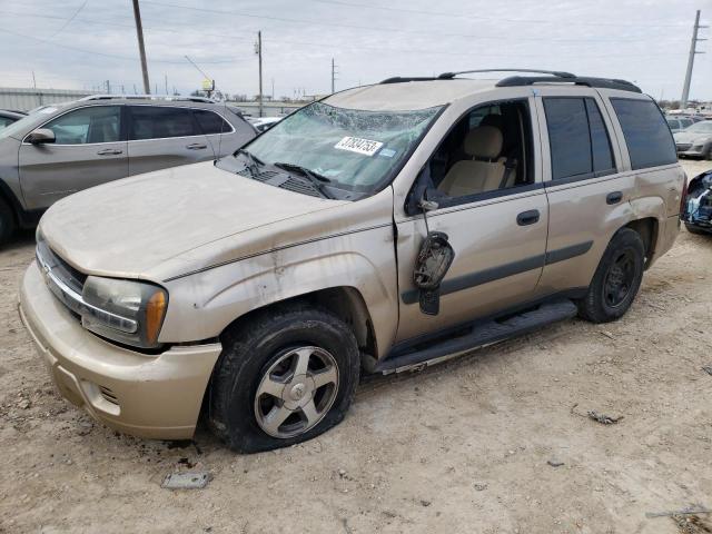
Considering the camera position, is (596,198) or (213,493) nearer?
(213,493)

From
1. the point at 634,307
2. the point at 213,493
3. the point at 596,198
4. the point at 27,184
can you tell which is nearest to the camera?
the point at 213,493

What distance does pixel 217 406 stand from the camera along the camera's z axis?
2.55 meters

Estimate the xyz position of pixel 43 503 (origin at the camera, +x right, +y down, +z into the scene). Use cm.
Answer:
(-133, 100, 242)

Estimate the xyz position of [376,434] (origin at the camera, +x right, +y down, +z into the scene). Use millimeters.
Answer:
(109, 884, 3004)

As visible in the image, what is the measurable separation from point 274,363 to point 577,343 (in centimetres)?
261

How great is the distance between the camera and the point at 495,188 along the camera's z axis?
11.9 ft

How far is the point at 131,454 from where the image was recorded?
2.77 metres

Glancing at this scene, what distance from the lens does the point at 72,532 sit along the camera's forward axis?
7.45 ft

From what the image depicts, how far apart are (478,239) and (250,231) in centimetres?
137

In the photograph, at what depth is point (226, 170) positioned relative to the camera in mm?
3627

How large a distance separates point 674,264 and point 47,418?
20.9 ft

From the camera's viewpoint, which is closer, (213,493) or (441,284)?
(213,493)

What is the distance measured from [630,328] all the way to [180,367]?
12.0 ft

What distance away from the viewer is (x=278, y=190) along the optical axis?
3.04m

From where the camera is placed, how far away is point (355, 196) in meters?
2.88

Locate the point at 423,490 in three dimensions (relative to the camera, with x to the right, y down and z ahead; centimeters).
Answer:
(31, 102, 260)

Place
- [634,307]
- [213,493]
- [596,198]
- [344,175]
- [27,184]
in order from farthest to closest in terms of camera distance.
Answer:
[27,184]
[634,307]
[596,198]
[344,175]
[213,493]

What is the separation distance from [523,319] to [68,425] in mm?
2813

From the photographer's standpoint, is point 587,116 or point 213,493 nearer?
point 213,493

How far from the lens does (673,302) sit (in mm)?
5207

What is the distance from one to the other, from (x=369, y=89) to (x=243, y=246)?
207 cm

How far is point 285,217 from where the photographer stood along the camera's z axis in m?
2.64
